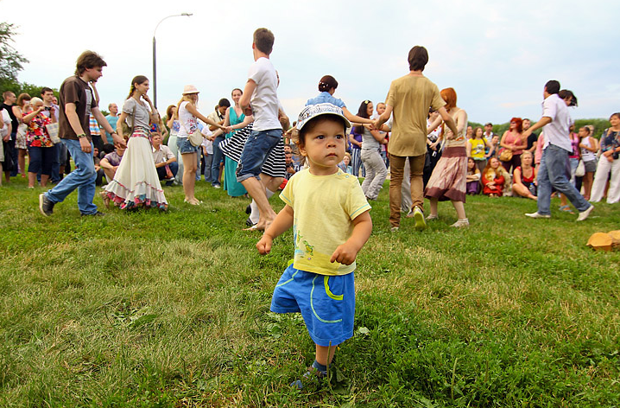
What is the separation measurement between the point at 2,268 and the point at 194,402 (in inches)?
105

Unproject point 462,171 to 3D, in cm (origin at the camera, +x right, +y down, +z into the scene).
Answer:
(244, -52, 601)

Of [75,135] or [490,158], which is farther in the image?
[490,158]

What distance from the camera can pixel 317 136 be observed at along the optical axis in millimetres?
1970

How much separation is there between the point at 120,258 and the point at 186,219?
76.2 inches

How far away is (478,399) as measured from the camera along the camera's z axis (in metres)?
2.00

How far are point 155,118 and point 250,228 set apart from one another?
3574mm

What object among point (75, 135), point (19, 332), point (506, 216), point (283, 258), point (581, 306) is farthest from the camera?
point (506, 216)

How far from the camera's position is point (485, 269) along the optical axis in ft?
12.5

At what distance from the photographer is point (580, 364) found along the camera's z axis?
227 cm

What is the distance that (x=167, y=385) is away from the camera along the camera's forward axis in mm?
2072

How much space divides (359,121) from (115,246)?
13.0 ft

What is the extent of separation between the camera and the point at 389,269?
12.3 ft

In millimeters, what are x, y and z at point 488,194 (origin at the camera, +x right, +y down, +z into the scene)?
(5433, -283, 11442)

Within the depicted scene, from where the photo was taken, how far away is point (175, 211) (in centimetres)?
647

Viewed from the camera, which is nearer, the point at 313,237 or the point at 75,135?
the point at 313,237

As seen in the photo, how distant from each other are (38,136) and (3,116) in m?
1.25

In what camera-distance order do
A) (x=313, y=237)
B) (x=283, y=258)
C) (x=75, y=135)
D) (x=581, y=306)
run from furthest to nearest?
(x=75, y=135), (x=283, y=258), (x=581, y=306), (x=313, y=237)

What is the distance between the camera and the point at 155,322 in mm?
2644

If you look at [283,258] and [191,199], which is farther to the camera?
[191,199]

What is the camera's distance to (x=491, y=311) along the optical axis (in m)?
2.87

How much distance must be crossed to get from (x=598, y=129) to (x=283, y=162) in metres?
28.6

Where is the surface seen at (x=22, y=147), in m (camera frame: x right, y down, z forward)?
(-8.14, -1.61, 10.74)
